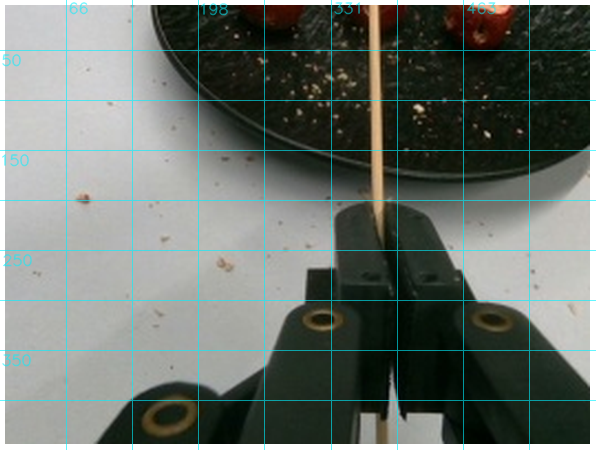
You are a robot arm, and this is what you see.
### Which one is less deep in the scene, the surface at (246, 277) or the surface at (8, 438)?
the surface at (8, 438)

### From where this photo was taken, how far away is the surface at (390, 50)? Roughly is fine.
~0.22m

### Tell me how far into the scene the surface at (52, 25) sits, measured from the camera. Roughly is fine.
~0.22m

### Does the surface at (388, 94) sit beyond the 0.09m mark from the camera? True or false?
true

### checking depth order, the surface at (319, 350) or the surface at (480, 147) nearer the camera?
the surface at (319, 350)

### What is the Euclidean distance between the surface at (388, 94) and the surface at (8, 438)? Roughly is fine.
~0.17m

